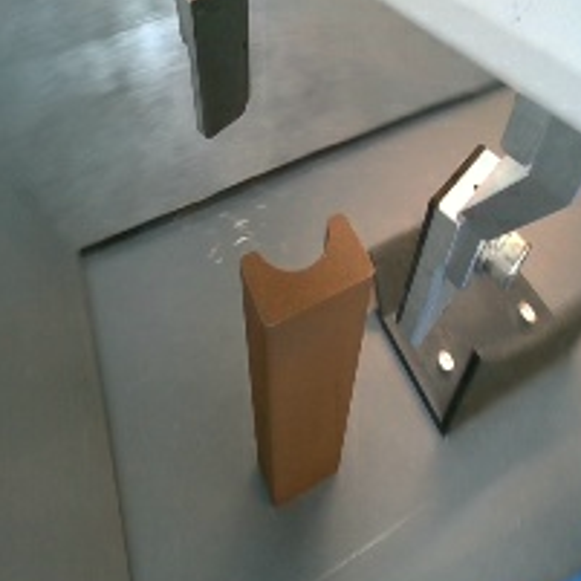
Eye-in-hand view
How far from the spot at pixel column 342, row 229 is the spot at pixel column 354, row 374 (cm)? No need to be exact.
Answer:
6 cm
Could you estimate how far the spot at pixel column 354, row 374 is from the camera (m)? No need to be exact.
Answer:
0.22 m
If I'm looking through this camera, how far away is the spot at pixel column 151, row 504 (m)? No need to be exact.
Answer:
0.28 m
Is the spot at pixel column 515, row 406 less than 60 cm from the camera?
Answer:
yes
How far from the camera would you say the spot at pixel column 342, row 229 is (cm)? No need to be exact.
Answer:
19 cm
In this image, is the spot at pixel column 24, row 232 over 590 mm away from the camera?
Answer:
no
